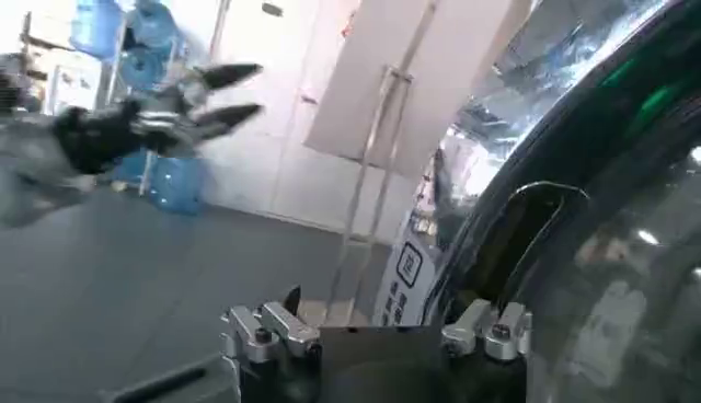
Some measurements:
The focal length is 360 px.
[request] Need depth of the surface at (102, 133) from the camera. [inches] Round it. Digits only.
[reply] 16
